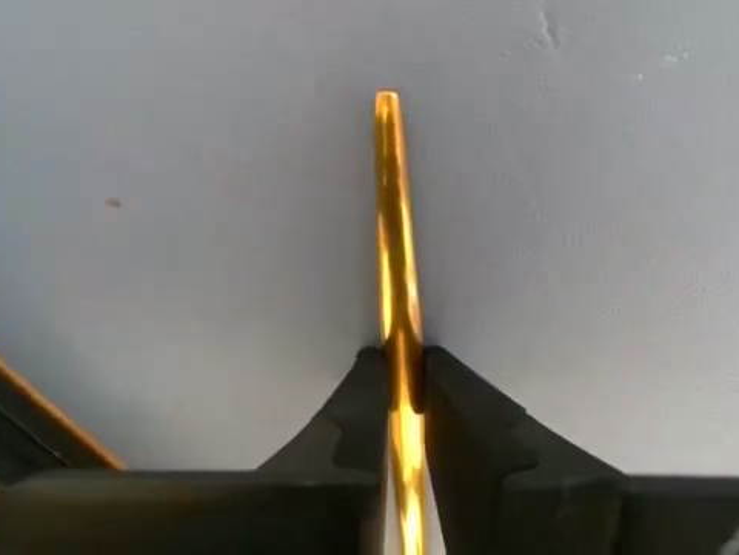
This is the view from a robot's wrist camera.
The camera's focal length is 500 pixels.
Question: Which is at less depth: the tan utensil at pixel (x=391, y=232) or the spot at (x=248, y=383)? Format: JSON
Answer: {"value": "tan utensil at pixel (x=391, y=232)"}

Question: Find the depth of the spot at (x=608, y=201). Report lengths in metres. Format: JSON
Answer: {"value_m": 0.090}

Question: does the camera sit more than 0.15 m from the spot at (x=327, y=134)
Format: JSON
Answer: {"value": false}

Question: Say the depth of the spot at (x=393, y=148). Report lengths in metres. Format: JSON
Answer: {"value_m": 0.084}

